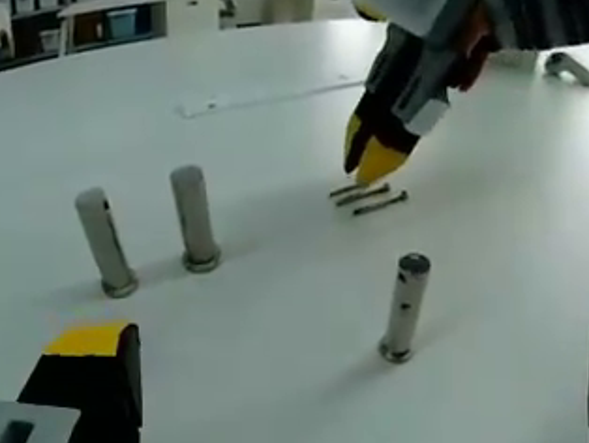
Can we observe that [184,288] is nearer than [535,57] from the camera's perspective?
Yes

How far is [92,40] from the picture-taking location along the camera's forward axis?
3.980 metres

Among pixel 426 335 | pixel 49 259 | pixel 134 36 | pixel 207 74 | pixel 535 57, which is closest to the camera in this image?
pixel 426 335

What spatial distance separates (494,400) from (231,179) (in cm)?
26.3

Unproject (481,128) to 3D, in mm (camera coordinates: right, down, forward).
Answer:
(225, -109, 434)

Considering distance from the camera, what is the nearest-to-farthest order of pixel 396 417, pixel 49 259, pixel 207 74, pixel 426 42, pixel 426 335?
pixel 396 417 < pixel 426 335 < pixel 426 42 < pixel 49 259 < pixel 207 74

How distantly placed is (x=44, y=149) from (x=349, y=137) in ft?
1.147

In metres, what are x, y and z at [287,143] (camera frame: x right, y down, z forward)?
(-0.007, -0.079, 0.399)

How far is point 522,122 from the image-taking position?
45.2cm

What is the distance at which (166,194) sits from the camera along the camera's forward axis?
1.055 ft

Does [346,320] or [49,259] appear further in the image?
[49,259]

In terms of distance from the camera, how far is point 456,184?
0.329m

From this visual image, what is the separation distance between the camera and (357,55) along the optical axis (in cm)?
73.3

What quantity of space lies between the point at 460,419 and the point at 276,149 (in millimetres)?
299

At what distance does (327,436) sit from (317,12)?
3361 mm

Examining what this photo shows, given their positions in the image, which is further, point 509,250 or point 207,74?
point 207,74

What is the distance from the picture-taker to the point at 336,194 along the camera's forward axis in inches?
12.63

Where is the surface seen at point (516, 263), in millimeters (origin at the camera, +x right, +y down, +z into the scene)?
(150, 34, 242)

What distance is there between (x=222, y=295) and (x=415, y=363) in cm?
11.5

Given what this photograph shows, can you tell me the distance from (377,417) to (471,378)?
53mm

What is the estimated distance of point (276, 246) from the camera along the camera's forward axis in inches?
10.58

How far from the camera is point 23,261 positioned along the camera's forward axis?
9.63 inches

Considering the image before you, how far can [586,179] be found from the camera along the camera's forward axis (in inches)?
13.02
